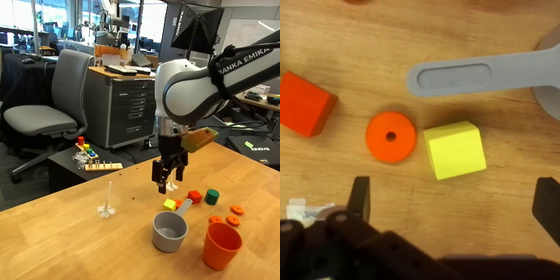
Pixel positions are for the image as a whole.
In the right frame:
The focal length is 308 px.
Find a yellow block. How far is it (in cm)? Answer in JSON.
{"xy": [457, 153], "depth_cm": 20.3}
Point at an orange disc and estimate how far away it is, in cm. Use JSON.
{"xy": [379, 140], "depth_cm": 22.0}
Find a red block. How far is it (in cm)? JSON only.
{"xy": [297, 104], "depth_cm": 19.8}
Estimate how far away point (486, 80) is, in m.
0.171
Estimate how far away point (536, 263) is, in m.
0.094
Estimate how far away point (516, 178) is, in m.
0.235
